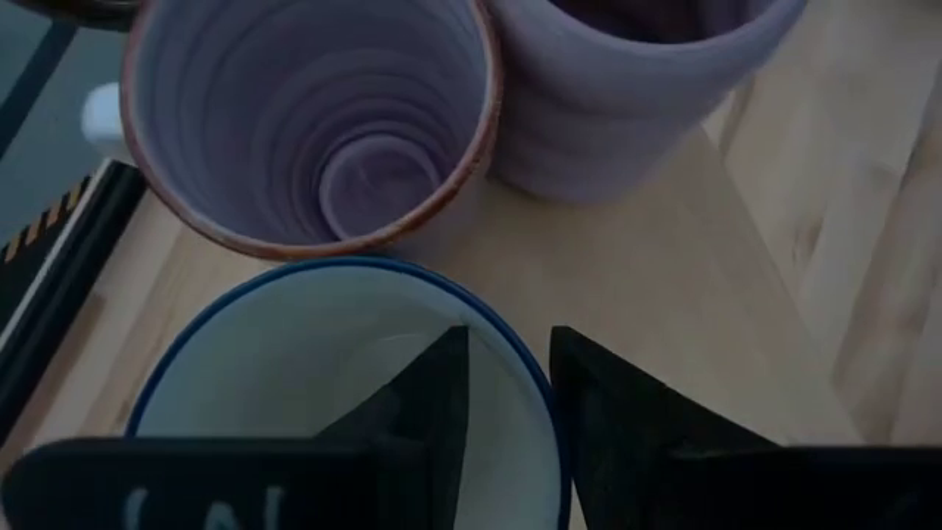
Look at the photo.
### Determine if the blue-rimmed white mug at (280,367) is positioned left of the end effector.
yes

